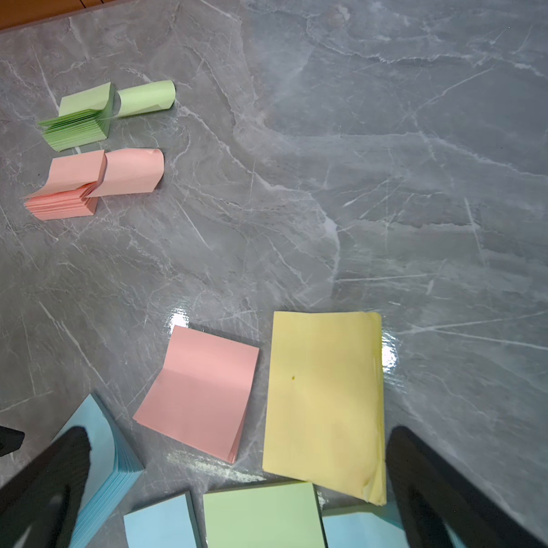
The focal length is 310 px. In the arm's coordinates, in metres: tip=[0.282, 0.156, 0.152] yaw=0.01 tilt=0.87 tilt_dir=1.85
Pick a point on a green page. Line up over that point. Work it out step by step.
Green page: pixel (270, 516)
Where the gripper would land: (295, 415)
Error right in the picture ≈ -0.020 m
Error up in the picture ≈ -0.057 m
Picture right, in the arm's axes = (cos(yaw), sin(yaw)) = (cos(0.01), sin(0.01)) = (1.000, 0.010)
Picture up, in the arm's axes = (-sin(yaw), cos(yaw)) = (-0.010, 1.000)
Move = error right × picture right + error up × picture up = -0.020 × (1.000, 0.010) + (-0.057) × (-0.010, 1.000) = (-0.019, -0.057) m
Target = tip + move = (0.282, 0.156) + (-0.019, -0.057) = (0.263, 0.099) m
Length of the move = √((-0.019)² + (-0.057)²) = 0.060 m
Lined up before moving (within 0.02 m)? 0.060 ≥ 0.02, so no
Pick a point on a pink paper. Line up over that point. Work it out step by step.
Pink paper: pixel (194, 406)
Where the gripper would land: (295, 415)
Error right in the picture ≈ -0.075 m
Error up in the picture ≈ 0.004 m
Picture right, in the arm's axes = (cos(yaw), sin(yaw)) = (cos(0.01), sin(0.01)) = (1.000, 0.010)
Picture up, in the arm's axes = (-sin(yaw), cos(yaw)) = (-0.010, 1.000)
Move = error right × picture right + error up × picture up = -0.075 × (1.000, 0.010) + 0.004 × (-0.010, 1.000) = (-0.075, 0.003) m
Target = tip + move = (0.282, 0.156) + (-0.075, 0.003) = (0.207, 0.159) m
Length of the move = √((-0.075)² + 0.003²) = 0.075 m
Lined up before moving (within 0.02 m)? 0.075 ≥ 0.02, so no
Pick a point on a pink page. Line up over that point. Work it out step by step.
Pink page: pixel (78, 170)
Where the gripper would land: (295, 415)
Error right in the picture ≈ -0.239 m
Error up in the picture ≈ 0.237 m
Picture right, in the arm's axes = (cos(yaw), sin(yaw)) = (cos(0.01), sin(0.01)) = (1.000, 0.010)
Picture up, in the arm's axes = (-sin(yaw), cos(yaw)) = (-0.010, 1.000)
Move = error right × picture right + error up × picture up = -0.239 × (1.000, 0.010) + 0.237 × (-0.010, 1.000) = (-0.241, 0.235) m
Target = tip + move = (0.282, 0.156) + (-0.241, 0.235) = (0.041, 0.391) m
Length of the move = √((-0.241)² + 0.235²) = 0.337 m
Lined up before moving (within 0.02 m)? 0.337 ≥ 0.02, so no
